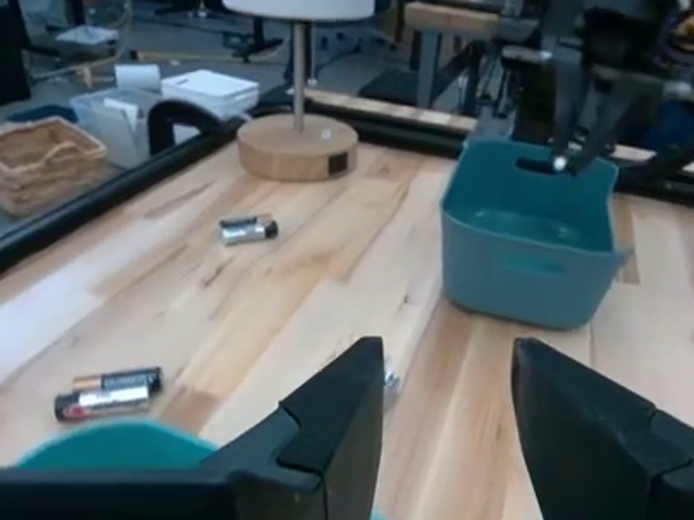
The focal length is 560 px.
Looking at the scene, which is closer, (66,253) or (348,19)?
(66,253)

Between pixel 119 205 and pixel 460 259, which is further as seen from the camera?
pixel 119 205

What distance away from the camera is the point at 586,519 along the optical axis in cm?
7.1

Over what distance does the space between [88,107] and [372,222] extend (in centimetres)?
299.8

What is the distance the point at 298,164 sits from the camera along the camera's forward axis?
2.126 feet

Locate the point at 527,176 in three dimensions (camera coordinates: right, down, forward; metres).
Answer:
(0.190, -0.087, 0.573)

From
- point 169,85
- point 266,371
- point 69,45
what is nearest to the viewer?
point 266,371

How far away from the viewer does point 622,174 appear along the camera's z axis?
0.681 metres

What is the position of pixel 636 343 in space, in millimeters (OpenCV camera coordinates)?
(231, 67, 425)

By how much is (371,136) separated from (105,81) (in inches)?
156.38

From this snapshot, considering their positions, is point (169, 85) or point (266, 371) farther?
point (169, 85)

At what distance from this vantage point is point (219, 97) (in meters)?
2.997

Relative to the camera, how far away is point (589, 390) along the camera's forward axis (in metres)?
0.079

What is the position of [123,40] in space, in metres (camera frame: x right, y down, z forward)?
(-1.931, -1.906, 5.066)

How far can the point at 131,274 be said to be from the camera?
0.480 meters

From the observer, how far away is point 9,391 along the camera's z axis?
361 mm

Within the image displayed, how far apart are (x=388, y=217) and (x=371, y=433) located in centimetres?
51.0

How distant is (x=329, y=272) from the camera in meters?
0.497

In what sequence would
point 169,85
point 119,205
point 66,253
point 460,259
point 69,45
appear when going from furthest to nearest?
point 69,45 → point 169,85 → point 119,205 → point 66,253 → point 460,259

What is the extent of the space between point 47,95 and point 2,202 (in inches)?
62.73

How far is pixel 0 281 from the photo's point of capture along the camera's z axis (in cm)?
46.3

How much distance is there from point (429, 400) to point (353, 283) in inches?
5.75

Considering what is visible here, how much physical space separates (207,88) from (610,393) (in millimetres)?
3290
